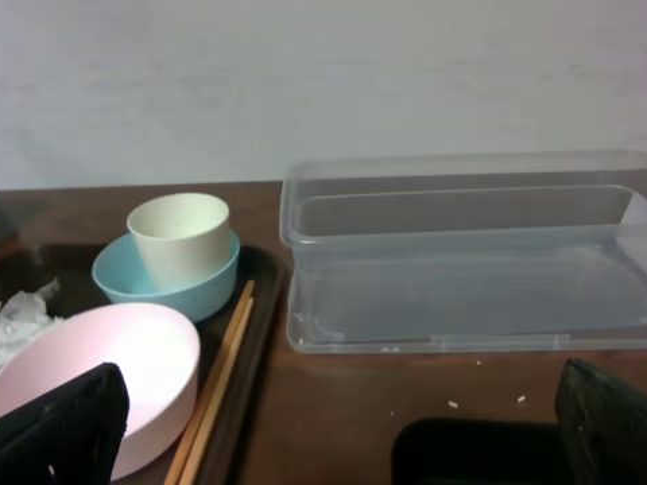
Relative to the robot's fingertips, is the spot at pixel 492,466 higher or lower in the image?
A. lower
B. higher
A
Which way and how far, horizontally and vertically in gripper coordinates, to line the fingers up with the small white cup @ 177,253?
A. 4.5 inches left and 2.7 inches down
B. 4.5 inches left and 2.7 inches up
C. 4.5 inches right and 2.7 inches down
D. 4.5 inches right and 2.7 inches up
A
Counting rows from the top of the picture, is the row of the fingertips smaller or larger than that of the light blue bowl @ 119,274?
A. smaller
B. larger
B
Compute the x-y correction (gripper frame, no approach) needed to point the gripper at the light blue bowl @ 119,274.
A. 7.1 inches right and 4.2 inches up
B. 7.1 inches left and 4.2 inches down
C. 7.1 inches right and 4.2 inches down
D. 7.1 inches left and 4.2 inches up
B
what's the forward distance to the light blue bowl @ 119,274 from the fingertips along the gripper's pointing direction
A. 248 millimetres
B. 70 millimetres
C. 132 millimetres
A
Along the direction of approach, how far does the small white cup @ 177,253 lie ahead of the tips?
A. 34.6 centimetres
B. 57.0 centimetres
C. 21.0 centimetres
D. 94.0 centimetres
C
